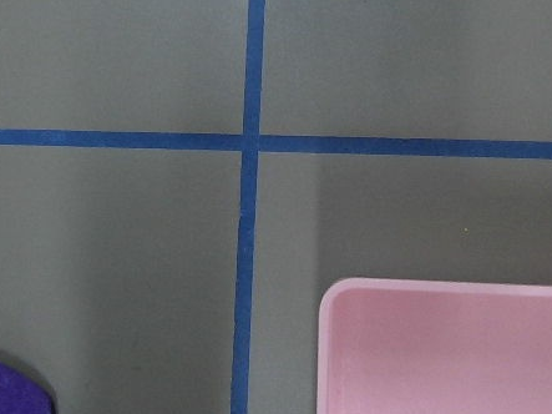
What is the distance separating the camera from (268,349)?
347 millimetres

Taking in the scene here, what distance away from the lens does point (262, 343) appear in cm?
34.7

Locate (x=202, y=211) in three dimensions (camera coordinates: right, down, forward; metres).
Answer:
(-0.045, 0.003, 0.349)

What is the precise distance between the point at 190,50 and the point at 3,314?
0.667ft

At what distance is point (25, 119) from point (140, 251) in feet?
0.367

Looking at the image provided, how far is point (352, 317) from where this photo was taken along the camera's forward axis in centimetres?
34.3

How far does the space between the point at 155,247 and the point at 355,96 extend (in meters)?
0.152

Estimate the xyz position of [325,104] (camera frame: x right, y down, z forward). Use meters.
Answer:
(0.030, -0.062, 0.348)

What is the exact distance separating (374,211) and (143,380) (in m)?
0.173

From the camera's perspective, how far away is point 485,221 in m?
0.345

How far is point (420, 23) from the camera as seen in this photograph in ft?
1.141

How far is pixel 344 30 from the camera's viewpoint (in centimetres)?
34.9

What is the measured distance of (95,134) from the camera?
35.2cm

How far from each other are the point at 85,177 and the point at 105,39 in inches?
3.46

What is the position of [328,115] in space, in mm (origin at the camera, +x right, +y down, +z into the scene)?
(31, -55, 348)

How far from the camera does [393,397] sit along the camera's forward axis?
13.45 inches

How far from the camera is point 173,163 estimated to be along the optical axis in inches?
13.79

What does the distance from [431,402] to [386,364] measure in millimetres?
32
